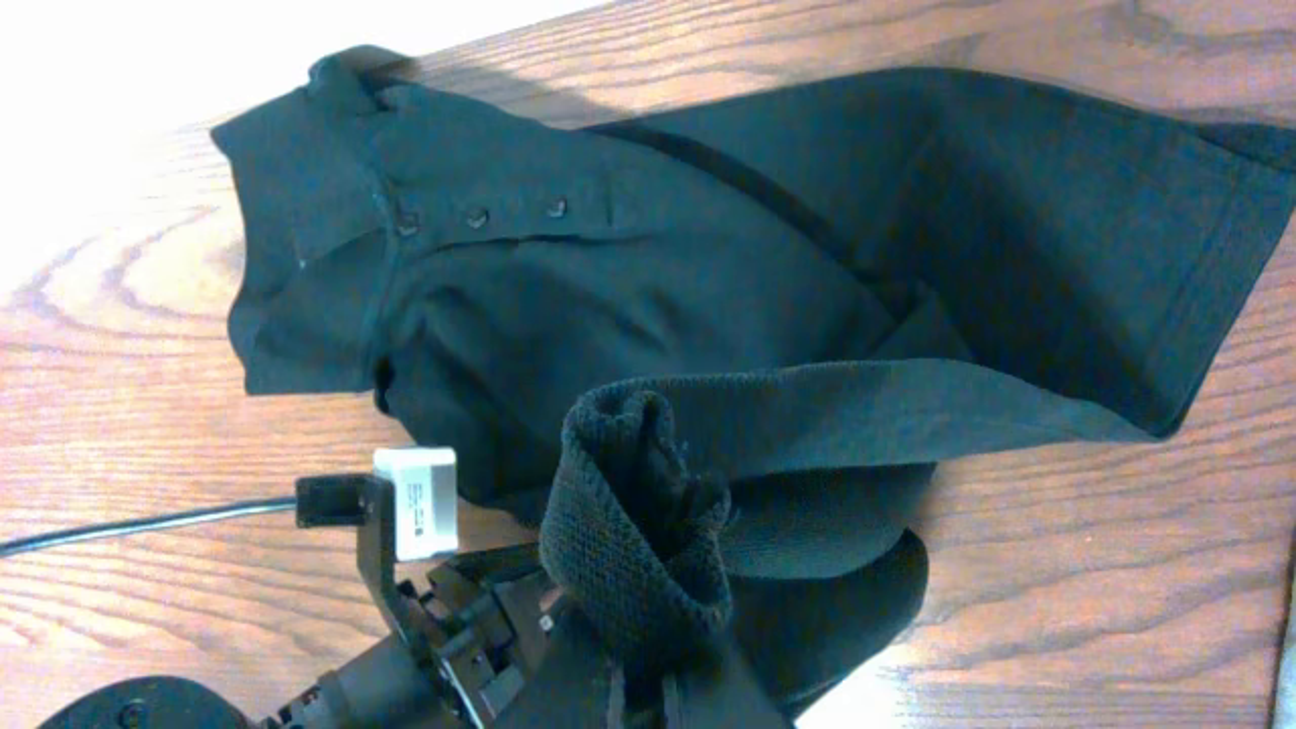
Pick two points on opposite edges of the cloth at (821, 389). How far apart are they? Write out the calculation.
Real span ~ 46.0 cm
Edge pixels: (247, 380), (1191, 396)
Span in the image = sqrt((1191 - 247)**2 + (396 - 380)**2) = 944 px
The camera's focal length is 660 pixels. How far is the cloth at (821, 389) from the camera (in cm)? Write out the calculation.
Depth = focal length * real span / span in the image = 660 * 46.0 / 944 = 32.2 cm
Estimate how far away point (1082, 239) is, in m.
0.27
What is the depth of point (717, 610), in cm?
7.3
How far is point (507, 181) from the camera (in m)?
0.35
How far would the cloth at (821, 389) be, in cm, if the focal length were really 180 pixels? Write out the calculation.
Depth = focal length * real span / span in the image = 180 * 46.0 / 944 = 8.8 cm
